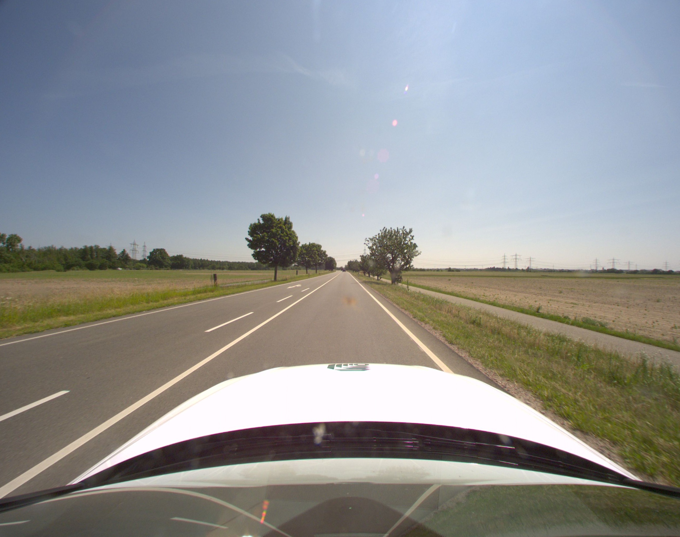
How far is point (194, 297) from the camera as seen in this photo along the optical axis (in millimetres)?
14594

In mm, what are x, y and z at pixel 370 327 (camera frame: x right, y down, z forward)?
(669, 1545, 6544)

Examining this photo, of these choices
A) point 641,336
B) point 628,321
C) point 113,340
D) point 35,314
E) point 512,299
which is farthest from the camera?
point 512,299

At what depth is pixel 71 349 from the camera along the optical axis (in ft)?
16.6

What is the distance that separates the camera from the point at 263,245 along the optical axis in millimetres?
33668

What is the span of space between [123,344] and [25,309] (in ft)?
19.0

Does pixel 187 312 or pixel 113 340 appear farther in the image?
pixel 187 312

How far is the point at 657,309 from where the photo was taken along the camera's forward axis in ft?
55.8

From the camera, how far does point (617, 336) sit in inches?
403

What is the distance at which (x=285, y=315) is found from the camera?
27.9 feet

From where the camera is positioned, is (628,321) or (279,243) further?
(279,243)

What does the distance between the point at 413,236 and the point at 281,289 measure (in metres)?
16.2

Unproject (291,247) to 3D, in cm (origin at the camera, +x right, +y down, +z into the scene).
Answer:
(-785, -282, 3783)

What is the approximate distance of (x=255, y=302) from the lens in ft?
39.4

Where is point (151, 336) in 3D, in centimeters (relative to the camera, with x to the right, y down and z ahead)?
(-457, 162, 602)

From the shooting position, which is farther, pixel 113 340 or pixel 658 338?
pixel 658 338

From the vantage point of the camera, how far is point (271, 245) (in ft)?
111

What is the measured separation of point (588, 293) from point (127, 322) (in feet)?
127

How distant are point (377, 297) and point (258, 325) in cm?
768

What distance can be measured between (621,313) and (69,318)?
27.4m

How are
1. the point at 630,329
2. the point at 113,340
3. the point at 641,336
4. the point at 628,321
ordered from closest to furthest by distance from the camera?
the point at 113,340 → the point at 641,336 → the point at 630,329 → the point at 628,321

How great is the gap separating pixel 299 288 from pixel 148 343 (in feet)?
52.1

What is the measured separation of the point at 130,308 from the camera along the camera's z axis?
10.4 metres
